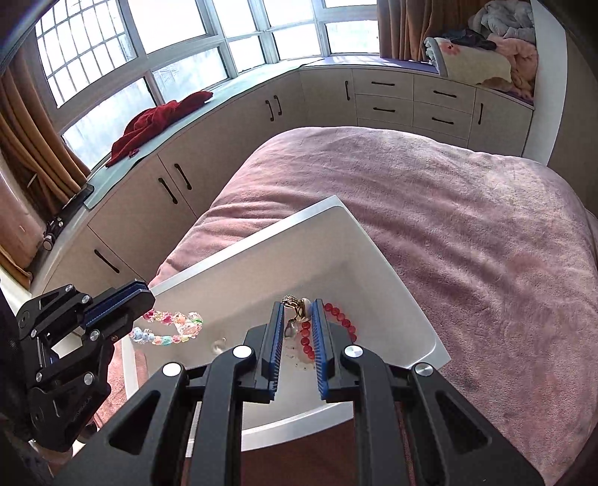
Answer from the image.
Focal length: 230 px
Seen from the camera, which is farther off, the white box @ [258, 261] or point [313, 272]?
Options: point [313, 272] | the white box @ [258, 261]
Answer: point [313, 272]
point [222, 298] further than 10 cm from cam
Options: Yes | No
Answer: Yes
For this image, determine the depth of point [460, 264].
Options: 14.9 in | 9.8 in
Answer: 9.8 in
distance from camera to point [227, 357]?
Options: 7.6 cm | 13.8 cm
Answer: 7.6 cm
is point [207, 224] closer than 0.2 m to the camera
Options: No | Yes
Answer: No
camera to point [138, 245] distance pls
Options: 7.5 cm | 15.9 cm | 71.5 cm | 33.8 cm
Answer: 71.5 cm
